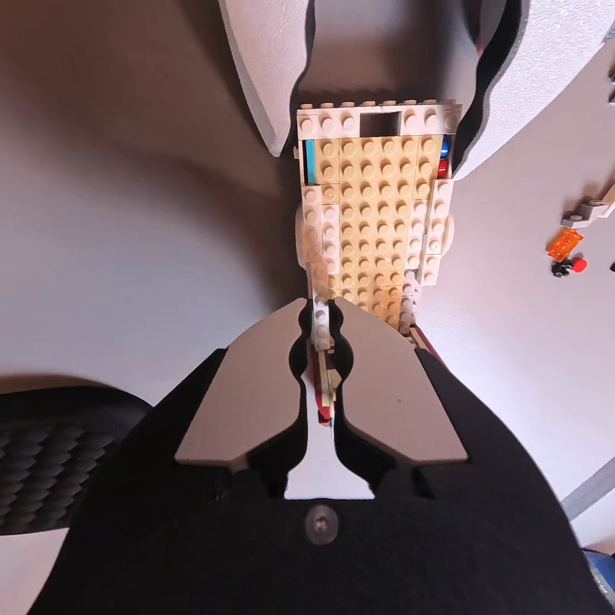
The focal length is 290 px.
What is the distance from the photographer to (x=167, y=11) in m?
0.114

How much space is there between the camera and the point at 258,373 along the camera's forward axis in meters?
0.086

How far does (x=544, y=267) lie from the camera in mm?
166

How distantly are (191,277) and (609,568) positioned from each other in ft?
2.035

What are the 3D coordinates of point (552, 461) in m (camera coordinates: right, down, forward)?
(0.235, 0.147, 0.258)

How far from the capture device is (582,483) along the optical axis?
0.280m

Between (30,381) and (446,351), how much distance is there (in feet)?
0.871

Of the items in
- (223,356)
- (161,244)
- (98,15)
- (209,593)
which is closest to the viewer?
(209,593)

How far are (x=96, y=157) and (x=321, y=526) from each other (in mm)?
163

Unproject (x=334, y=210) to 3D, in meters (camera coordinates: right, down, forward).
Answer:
(0.013, -0.042, 0.130)

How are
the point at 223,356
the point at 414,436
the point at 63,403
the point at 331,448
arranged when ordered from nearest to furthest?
1. the point at 414,436
2. the point at 223,356
3. the point at 63,403
4. the point at 331,448

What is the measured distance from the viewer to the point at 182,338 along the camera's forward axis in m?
0.179

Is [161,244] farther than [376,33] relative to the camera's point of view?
Yes

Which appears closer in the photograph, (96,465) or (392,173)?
(392,173)

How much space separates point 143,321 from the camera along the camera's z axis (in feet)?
0.567

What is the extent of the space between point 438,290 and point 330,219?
3.32 inches

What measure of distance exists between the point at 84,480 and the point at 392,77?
0.298 meters

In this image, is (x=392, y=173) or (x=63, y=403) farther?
(x=63, y=403)

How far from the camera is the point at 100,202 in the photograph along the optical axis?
14.3 centimetres

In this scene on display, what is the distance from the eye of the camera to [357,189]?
0.127 meters

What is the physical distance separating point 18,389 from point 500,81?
0.935 ft

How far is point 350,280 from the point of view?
0.144m

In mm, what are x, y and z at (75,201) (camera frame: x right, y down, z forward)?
(-105, -48, 142)
